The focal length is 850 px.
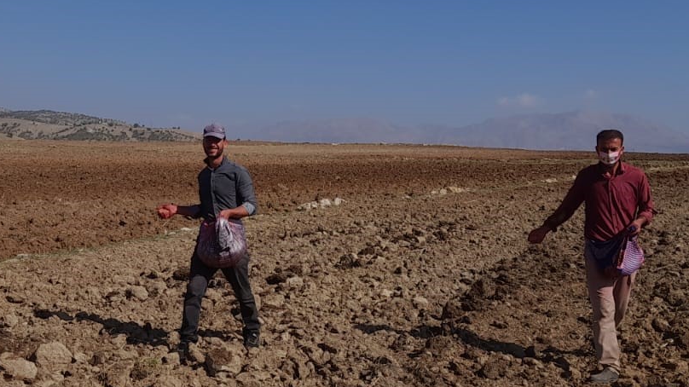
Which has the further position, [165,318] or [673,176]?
[673,176]

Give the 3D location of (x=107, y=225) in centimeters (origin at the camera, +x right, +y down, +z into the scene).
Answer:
(-416, 56, 1457)

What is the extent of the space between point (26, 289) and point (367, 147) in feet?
217

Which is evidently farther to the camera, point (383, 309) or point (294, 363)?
point (383, 309)

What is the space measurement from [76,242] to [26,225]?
2.18 m

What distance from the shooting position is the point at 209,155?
651 centimetres

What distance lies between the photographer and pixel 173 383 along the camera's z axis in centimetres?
618

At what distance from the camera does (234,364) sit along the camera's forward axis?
6.61 meters

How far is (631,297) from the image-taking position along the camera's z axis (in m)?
8.94

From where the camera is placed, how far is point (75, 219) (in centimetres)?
1515

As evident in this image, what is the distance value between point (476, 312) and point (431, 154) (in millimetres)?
49566

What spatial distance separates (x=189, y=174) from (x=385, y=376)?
22.3 metres

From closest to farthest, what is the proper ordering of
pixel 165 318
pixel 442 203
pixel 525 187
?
1. pixel 165 318
2. pixel 442 203
3. pixel 525 187

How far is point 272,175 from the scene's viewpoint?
100 feet

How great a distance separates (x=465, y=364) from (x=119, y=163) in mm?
31822

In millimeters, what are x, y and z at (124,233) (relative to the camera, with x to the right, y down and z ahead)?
(-3601, 649, 13663)

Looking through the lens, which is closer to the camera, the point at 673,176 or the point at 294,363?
the point at 294,363

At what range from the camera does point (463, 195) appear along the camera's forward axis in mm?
21268

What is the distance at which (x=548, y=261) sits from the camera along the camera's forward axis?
36.2ft

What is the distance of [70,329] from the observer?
24.6ft

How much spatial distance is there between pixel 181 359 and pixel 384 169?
28331 millimetres

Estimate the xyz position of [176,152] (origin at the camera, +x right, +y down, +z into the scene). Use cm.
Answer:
(-1050, -256, 5236)

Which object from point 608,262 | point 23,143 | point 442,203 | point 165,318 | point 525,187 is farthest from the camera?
point 23,143
